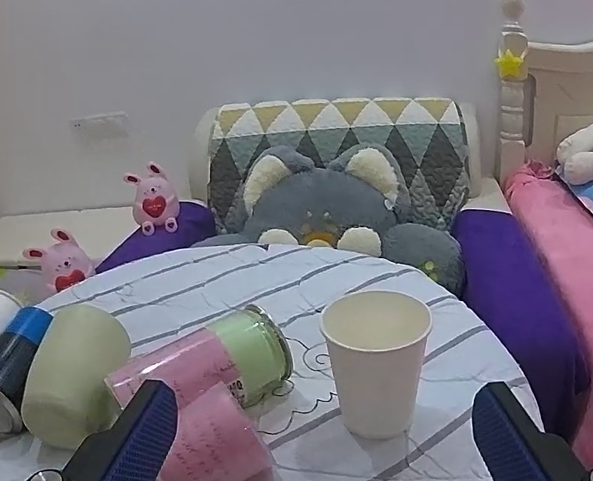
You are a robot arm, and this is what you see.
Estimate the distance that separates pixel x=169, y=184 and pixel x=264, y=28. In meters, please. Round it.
0.52 meters
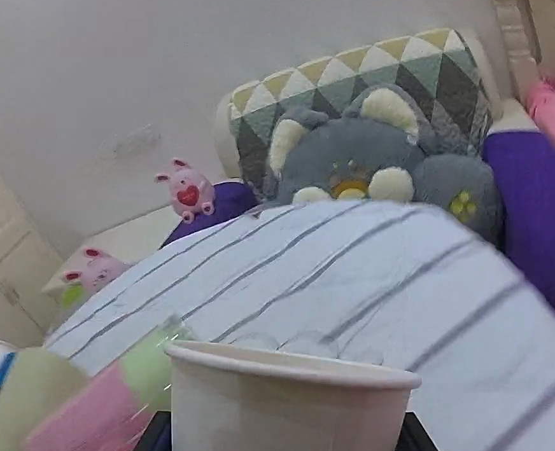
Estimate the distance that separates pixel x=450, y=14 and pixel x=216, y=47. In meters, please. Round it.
0.67 meters
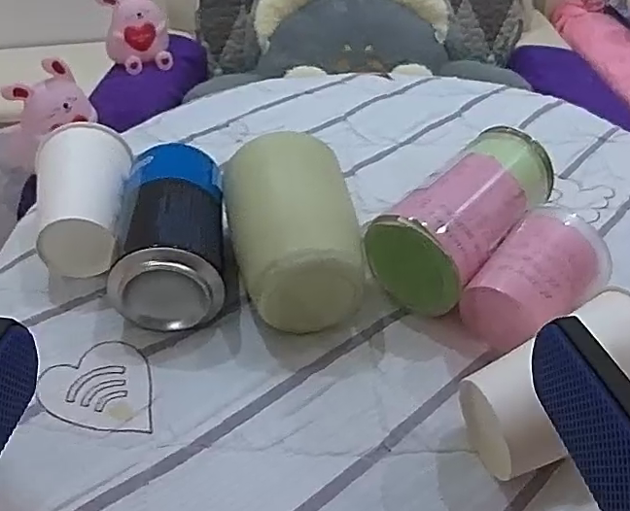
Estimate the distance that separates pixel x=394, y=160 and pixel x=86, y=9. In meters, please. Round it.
1.16 meters
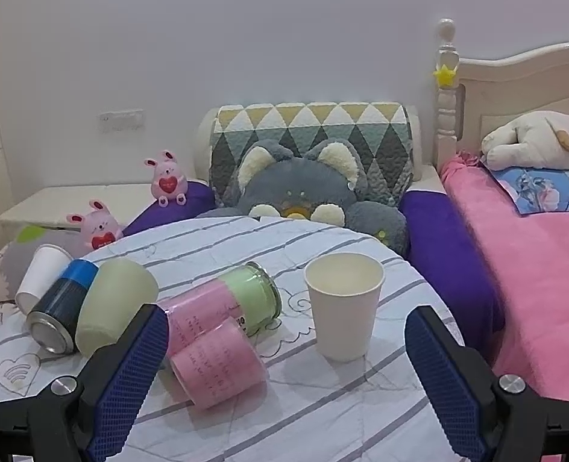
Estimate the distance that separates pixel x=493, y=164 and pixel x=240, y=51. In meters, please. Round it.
0.94 meters
